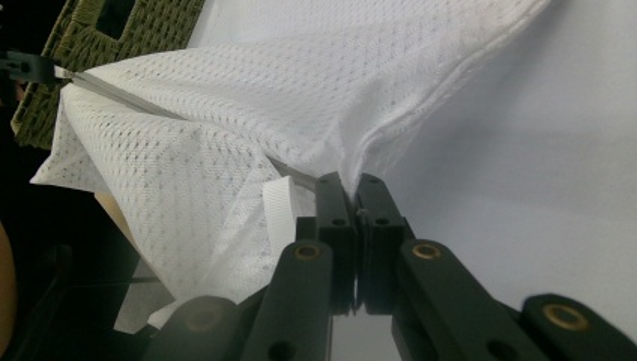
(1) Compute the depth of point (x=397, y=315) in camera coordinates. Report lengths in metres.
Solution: 0.077 m
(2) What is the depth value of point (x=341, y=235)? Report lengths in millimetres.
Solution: 81 mm
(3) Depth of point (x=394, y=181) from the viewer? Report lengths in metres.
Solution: 0.178 m
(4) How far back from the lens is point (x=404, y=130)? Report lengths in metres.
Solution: 0.142 m
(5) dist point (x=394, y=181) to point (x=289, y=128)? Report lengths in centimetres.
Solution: 6.3 cm
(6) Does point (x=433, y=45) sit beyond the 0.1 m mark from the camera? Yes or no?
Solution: Yes
